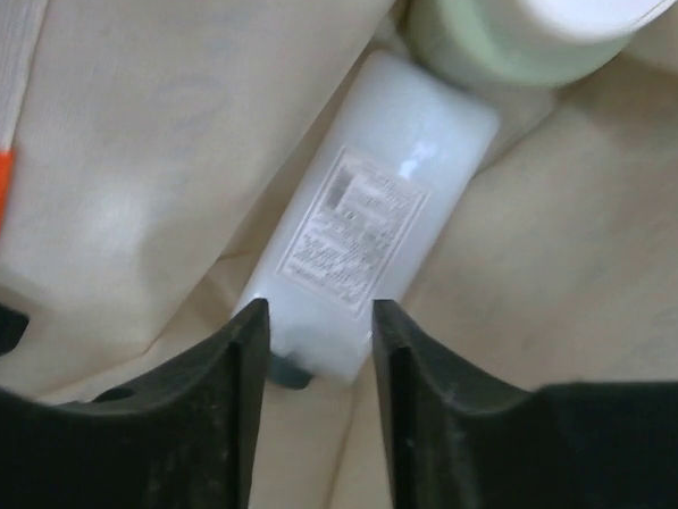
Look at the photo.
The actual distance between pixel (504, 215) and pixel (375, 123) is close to 8.0 cm.
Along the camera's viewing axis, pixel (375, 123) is 21.6 cm out.
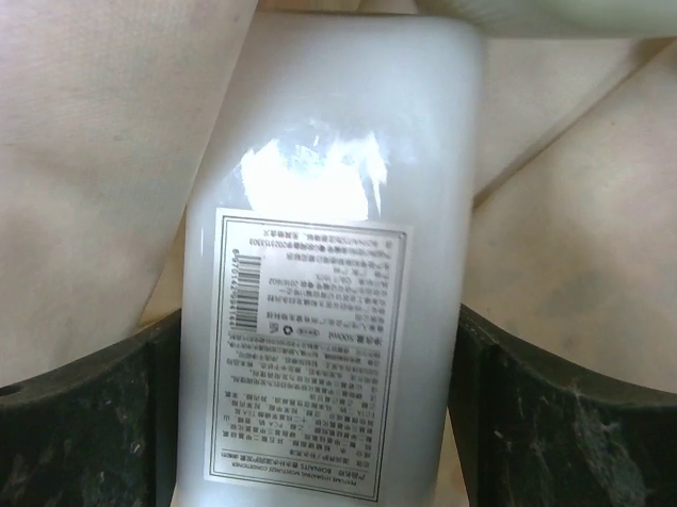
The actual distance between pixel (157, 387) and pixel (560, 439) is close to 8.9 cm.
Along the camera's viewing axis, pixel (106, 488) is 8.1 cm out.
